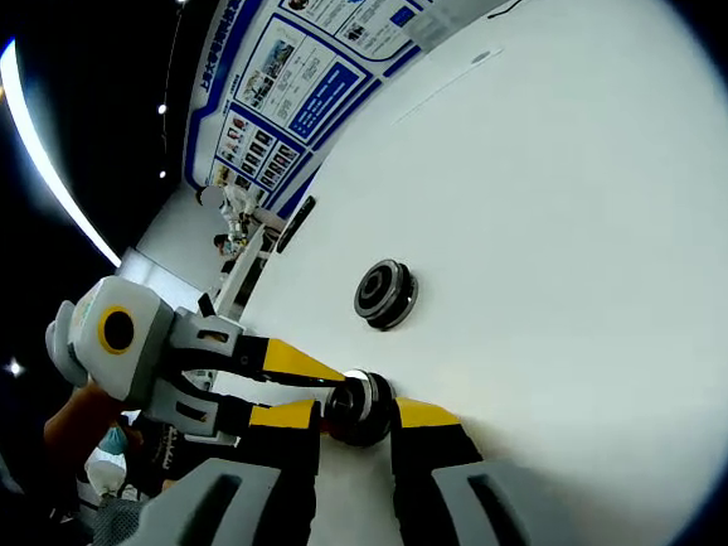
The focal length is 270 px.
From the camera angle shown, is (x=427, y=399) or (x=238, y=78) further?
(x=238, y=78)

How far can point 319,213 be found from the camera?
50.5cm

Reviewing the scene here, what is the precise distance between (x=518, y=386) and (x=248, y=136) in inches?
124.47

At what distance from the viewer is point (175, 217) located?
3.47 metres

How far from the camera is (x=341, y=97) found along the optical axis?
193.6 centimetres

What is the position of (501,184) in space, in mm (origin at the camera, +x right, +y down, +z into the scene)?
(88, -56, 147)

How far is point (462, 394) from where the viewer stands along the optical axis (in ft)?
0.34

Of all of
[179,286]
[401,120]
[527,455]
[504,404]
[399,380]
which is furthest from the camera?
[179,286]

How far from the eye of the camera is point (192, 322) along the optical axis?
0.15m

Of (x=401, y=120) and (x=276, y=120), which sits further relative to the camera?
(x=276, y=120)

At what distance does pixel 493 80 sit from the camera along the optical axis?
8.95 inches

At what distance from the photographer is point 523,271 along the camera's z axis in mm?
109

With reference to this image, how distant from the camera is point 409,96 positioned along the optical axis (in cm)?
47.8

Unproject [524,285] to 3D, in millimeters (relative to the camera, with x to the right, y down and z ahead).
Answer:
(72, 5, 105)

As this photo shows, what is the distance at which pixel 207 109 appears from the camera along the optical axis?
7.234ft

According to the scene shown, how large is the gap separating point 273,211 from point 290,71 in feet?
6.91

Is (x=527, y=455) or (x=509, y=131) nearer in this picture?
(x=527, y=455)

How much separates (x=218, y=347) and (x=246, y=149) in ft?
10.52

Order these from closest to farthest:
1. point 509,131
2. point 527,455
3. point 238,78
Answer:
point 527,455 < point 509,131 < point 238,78

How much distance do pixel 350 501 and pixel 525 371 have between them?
11.2cm

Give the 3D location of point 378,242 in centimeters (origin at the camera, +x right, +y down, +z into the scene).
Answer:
(1.3, -2.7, 24.2)

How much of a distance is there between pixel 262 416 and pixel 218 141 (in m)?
3.50

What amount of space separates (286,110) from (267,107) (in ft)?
0.70
